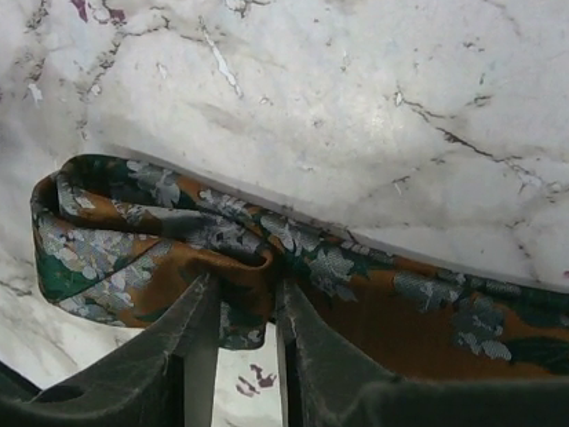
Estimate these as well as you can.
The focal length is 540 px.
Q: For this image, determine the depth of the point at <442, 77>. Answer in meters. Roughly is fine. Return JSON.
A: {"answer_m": 0.12}
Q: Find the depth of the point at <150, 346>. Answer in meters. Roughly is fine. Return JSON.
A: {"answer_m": 0.10}
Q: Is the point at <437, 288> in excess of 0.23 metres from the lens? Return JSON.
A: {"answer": false}
